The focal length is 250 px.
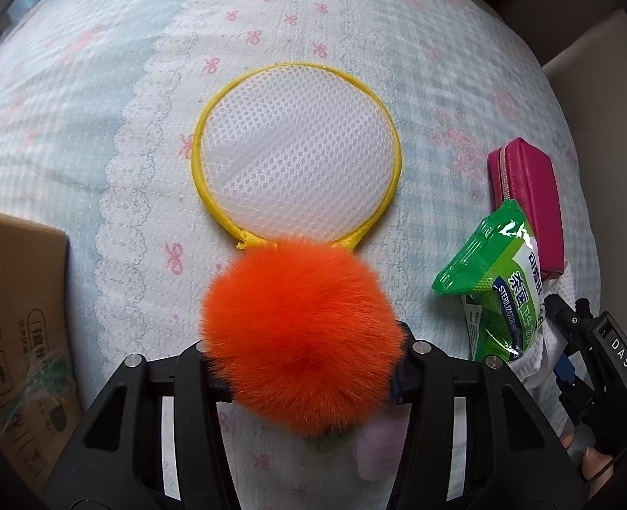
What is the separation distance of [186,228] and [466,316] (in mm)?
176

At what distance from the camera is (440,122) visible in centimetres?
15.1

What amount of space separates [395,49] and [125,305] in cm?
26.4

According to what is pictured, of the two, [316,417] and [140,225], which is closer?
[316,417]

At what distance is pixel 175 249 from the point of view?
118 millimetres

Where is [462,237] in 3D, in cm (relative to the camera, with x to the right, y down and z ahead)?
(9.8, -1.0, 14.7)

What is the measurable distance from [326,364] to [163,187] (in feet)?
0.389

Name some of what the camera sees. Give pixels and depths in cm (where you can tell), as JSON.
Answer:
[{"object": "round yellow-rimmed white mesh basket", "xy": [199, 175]}, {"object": "cardboard box", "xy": [22, 333]}, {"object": "fluffy orange pompom", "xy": [302, 333], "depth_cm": 6.8}]

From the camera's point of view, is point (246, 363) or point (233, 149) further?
point (233, 149)

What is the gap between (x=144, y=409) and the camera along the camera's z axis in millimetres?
53

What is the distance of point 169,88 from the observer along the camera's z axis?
0.116m

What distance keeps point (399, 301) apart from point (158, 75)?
0.212 m

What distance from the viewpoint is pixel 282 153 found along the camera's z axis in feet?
0.368

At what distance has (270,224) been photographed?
0.112 meters

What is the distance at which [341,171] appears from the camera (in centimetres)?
11.6

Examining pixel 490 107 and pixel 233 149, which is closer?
pixel 233 149

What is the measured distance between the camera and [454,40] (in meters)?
0.166

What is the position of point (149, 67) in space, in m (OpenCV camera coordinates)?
(-0.117, -0.128, 0.112)
